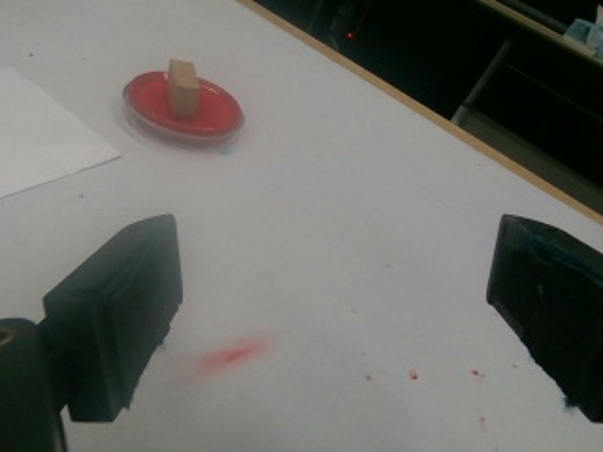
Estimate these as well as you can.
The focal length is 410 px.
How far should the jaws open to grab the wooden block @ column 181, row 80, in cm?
~1.8 centimetres.

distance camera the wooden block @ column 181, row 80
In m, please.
~0.248 metres.

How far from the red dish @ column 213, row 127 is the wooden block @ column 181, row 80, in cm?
~3.4 centimetres.

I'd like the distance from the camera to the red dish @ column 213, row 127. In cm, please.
~26.5 centimetres.

